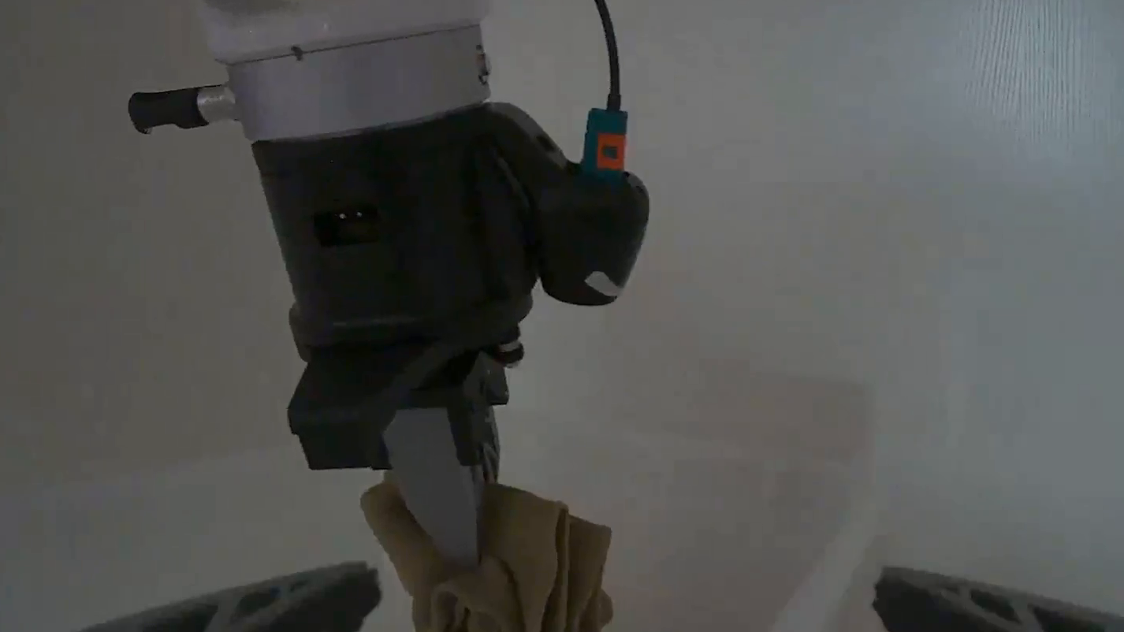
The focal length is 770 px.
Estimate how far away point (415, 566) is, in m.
0.286
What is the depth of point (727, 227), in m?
0.630
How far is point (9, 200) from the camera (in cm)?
77.7
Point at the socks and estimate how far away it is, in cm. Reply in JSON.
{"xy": [523, 602], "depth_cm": 28.1}
